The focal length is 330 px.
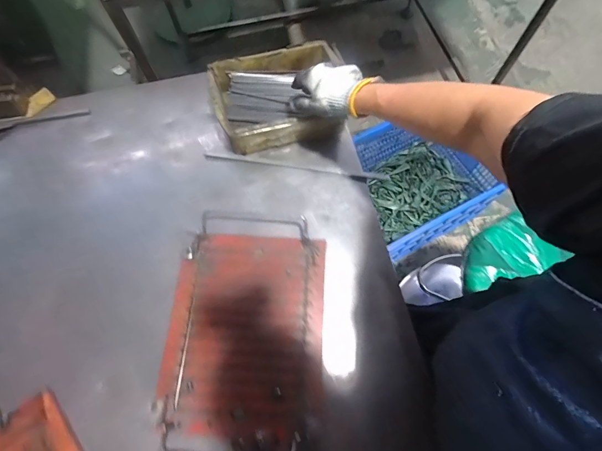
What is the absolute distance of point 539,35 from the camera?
1.593 metres

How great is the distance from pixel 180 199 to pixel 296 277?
0.272 meters

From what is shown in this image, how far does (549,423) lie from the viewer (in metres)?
0.184

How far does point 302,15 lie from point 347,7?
218mm

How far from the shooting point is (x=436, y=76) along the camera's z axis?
1.614 metres

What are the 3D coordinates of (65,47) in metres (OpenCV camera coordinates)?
(-1.064, -0.806, 1.513)

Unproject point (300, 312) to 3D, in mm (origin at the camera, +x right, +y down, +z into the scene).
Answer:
(-1, 140, 535)

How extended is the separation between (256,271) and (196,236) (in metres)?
0.119

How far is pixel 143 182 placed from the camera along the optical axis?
2.104ft

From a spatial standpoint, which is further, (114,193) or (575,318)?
(114,193)

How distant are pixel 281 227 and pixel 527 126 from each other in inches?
16.48

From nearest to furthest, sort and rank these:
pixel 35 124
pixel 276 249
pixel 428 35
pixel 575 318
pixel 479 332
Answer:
pixel 575 318 < pixel 479 332 < pixel 276 249 < pixel 35 124 < pixel 428 35

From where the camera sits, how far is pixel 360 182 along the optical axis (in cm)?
63.5

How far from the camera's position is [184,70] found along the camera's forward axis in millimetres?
1635

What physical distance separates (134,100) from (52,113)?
0.581 ft

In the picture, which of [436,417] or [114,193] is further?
[114,193]

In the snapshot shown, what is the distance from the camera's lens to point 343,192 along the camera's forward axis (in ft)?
2.042

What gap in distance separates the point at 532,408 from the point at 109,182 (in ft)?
2.293

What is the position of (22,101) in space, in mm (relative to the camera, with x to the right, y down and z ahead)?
(-564, -251, 678)

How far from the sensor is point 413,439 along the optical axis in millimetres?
453

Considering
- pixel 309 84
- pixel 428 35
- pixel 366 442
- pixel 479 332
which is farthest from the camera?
pixel 428 35

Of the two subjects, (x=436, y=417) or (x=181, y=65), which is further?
(x=181, y=65)

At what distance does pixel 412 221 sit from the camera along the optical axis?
128.7 centimetres
